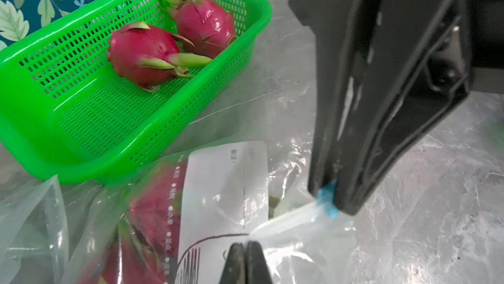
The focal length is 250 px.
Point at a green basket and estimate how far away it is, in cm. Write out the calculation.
Pixel: (18, 104)
Edge pixels: (5, 146), (267, 0)
Span in the image = √((267 - 5)² + (146 - 0)²) = 300 px
True span ≈ 37.5 cm
Distance from the camera = focal length × true span / span in the image = 250 × 37.5 / 300 = 31.2 cm
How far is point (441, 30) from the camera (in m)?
0.083
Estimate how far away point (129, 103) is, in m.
0.414
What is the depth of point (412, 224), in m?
0.287
